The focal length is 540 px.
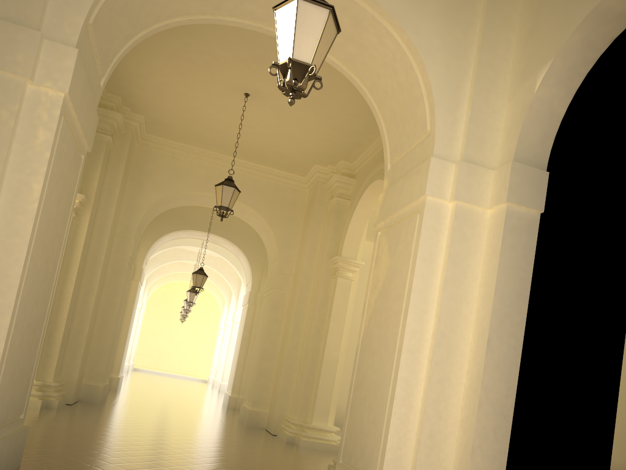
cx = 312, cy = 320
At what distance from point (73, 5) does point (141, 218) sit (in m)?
8.53

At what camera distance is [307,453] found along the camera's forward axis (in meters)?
10.6

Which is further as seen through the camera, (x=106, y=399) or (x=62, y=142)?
(x=106, y=399)

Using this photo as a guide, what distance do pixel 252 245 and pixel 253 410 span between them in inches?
269

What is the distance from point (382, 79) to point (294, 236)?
7.71 m

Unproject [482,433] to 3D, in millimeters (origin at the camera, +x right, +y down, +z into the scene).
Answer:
(1649, 1102, 5222)

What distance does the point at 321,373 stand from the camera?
467 inches

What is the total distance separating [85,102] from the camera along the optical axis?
5.43 meters

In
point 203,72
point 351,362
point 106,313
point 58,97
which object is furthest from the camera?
point 351,362

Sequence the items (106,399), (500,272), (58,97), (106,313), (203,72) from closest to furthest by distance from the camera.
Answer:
(58,97) → (500,272) → (203,72) → (106,313) → (106,399)

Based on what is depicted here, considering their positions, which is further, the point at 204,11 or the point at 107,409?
the point at 107,409

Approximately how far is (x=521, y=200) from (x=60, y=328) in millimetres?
9130

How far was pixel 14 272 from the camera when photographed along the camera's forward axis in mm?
4587

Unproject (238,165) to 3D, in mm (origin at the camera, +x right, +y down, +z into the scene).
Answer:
(-1914, -3957, 13686)

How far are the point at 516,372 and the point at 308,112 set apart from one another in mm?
7273

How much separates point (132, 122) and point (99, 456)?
8178 millimetres

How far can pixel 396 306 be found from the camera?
5850mm

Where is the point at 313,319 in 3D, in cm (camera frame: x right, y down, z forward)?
(1, -3, 1245)

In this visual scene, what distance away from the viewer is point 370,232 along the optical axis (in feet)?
60.2

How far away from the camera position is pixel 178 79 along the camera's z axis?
10210 mm

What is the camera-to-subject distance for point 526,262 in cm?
546

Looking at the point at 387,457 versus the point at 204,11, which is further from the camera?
the point at 204,11

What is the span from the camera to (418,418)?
18.0 ft
